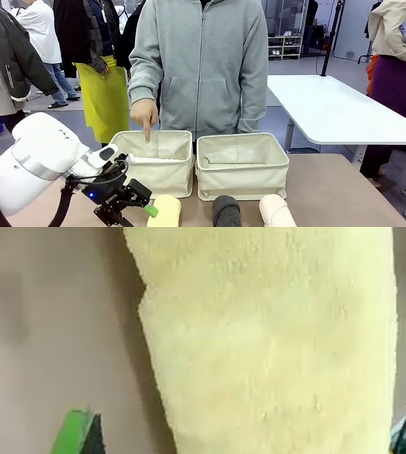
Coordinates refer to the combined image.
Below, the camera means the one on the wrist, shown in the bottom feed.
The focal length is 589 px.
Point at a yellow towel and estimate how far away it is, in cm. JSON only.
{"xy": [252, 232], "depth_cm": 14.2}
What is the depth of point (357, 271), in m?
0.160
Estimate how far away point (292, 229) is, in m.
0.144
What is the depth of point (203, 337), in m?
0.160
